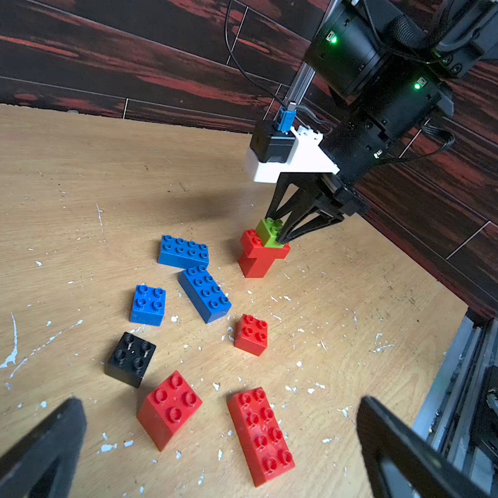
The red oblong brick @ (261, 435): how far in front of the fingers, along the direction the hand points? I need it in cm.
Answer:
8.1 centimeters.
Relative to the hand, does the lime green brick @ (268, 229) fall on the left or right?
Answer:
Right.
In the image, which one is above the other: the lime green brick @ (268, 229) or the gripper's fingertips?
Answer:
The lime green brick @ (268, 229).
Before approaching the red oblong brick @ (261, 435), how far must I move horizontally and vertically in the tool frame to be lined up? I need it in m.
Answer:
0.042 meters to the right / 0.147 meters down.
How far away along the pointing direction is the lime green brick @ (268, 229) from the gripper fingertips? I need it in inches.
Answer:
10.2 inches.
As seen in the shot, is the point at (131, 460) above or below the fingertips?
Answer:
Below.
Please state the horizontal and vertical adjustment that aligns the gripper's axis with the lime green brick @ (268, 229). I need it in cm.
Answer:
7.3 centimeters to the right / 4.8 centimeters down.
